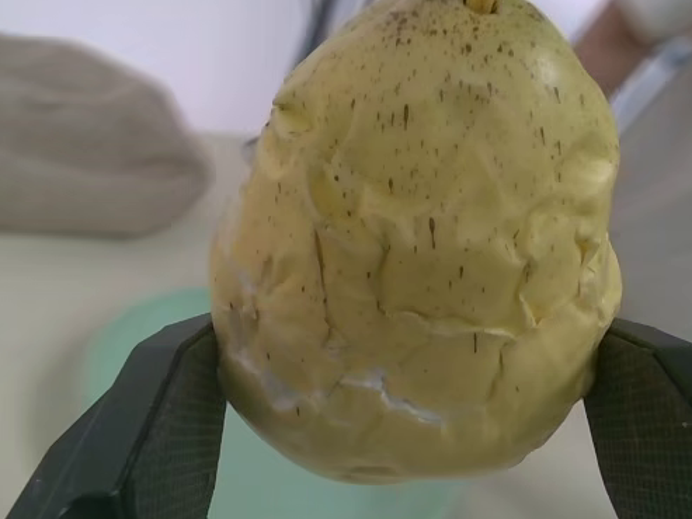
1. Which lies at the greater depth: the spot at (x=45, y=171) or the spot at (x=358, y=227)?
The spot at (x=45, y=171).
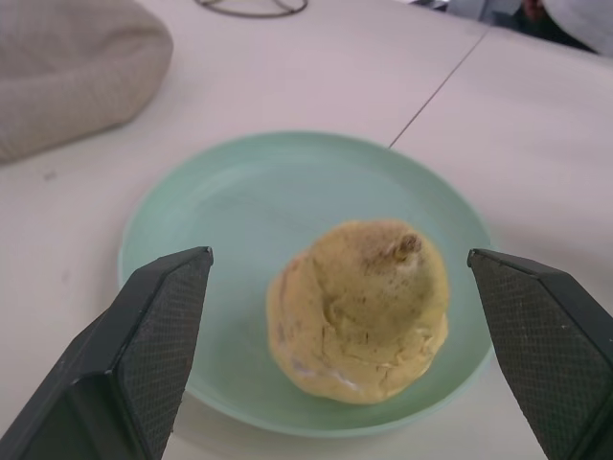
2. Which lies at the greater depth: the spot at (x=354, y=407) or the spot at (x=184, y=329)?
The spot at (x=354, y=407).
